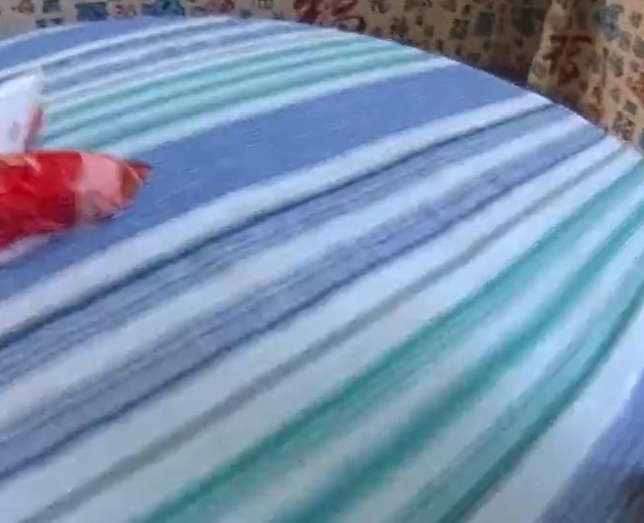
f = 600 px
How far from the camera would you say the surface at (599, 397) is? Report lengths in m. -> Close to 0.18 m.
Taking the striped tablecloth at (201, 410) as the reference, how far behind it is the surface at (517, 322) in depth? Report lengths in m. -> That's about 0.05 m.
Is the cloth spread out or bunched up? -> The cloth is spread out over the surface.
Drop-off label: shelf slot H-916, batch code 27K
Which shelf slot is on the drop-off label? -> The shelf slot on the label is H-916.
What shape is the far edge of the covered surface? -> Curved, like an arc
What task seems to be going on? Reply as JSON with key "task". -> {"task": "unclear; possibly handling or clearing items on a covered surface"}
